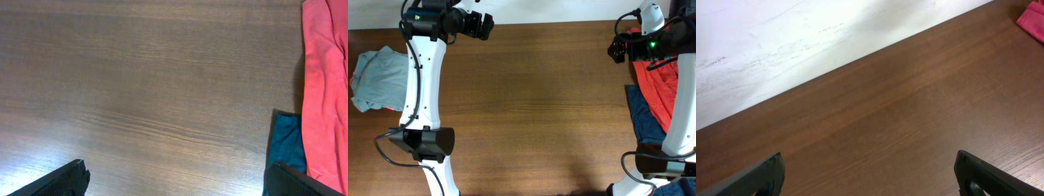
Is pixel <313, 184> farther from the camera than pixel <200, 169>, or is it the other way around? Answer in a sentence.
I'd go with pixel <200, 169>.

Pixel <19, 98> farther than pixel <254, 184> by (metres)? Tell me briefly.
By about 0.117 metres.

How long would a straight line from pixel <5, 0> to pixel <313, 184> be (metres)? Answer in a sentence.
They're about 0.764 metres apart.

is pixel <24, 52> behind the orange-red garment at pixel <329, 81> depth-wise
Yes or no?
yes

Give me the depth of pixel <5, 0>. Report lengths in metres. Tell me briefly.
Estimated at 0.545 metres.

